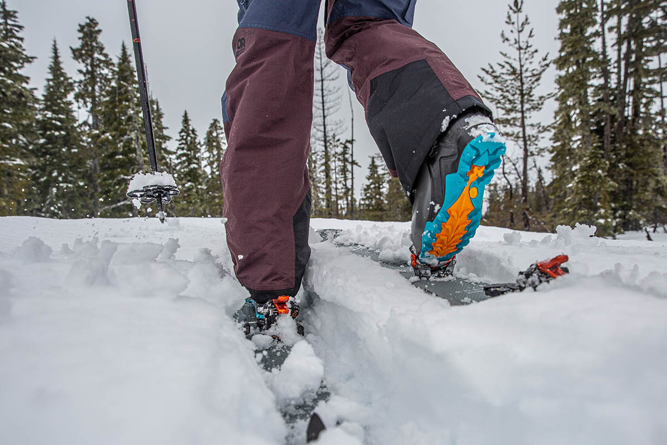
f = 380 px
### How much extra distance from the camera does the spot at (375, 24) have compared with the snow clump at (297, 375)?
30.1 cm.

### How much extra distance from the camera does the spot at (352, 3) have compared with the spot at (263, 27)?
11.1 cm.

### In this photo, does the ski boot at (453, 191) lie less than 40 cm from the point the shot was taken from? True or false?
False.

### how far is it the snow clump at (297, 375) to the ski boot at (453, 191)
40.1 cm.

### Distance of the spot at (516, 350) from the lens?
39.8 cm.

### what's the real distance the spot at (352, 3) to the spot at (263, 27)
22.7 cm.

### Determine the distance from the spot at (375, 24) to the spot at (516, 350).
69.7 cm.

